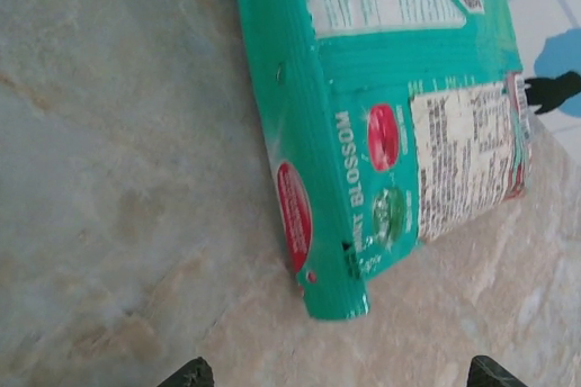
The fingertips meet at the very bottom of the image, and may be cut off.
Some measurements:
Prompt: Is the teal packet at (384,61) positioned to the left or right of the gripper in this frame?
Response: It's right for the teal packet at (384,61).

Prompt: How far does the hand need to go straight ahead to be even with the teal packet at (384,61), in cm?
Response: Close to 6.0 cm.

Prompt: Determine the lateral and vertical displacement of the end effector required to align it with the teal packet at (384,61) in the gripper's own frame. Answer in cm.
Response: It's 1.2 cm right and 5.8 cm up in the gripper's frame.

